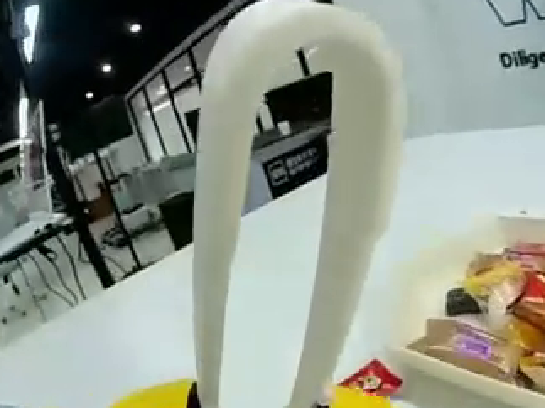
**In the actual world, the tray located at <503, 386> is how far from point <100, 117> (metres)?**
2.67

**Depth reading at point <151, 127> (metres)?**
5.19

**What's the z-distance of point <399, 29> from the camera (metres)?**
2.15

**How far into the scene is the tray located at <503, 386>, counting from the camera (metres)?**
0.13

